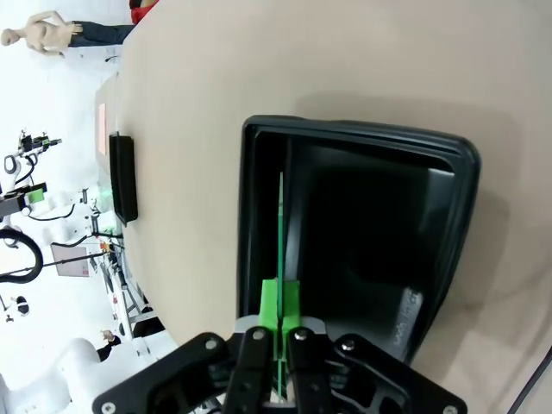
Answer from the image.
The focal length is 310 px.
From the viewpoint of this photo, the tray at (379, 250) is 15.8 centimetres away.
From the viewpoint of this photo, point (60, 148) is 245.3 centimetres away.
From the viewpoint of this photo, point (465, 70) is 10.7 centimetres away.
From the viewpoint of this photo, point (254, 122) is 17.4 centimetres away.
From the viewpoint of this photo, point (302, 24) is 17.7 centimetres away.
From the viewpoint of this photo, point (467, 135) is 11.4 centimetres away.
